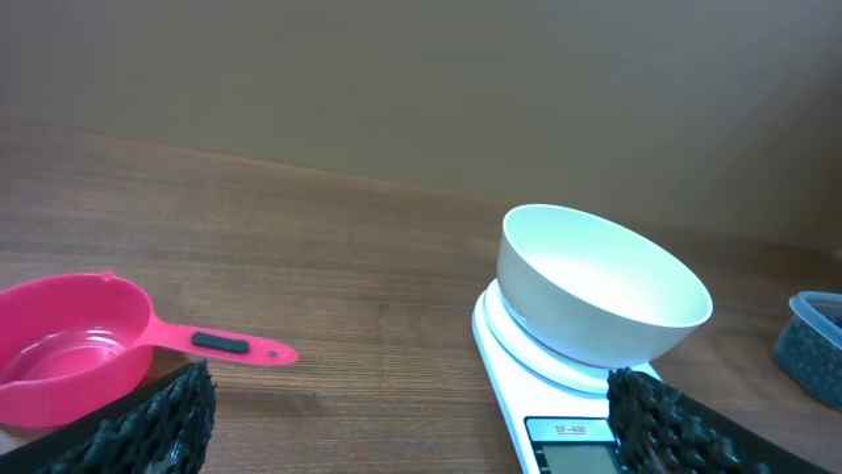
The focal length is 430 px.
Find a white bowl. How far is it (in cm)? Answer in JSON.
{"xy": [574, 300], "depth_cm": 28.0}
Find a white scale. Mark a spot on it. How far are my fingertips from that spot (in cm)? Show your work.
Where the fingertips would meet: at (417, 389), depth ≈ 9.5 cm
White scale: at (550, 389), depth ≈ 31.3 cm
Forward = object depth - fingertip depth = 31.3 - 9.5 = 21.8 cm
Right of the fingertips ≈ 9.6 cm
Down from the fingertips ≈ 7.7 cm
Straight-line distance = √(forward² + right² + down²) = √(21.8² + 9.6² + 7.7²) = 25.0 cm
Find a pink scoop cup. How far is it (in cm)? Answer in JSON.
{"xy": [83, 329], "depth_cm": 27.6}
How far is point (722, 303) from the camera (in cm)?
55.6
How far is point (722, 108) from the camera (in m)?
0.650
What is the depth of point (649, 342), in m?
0.284
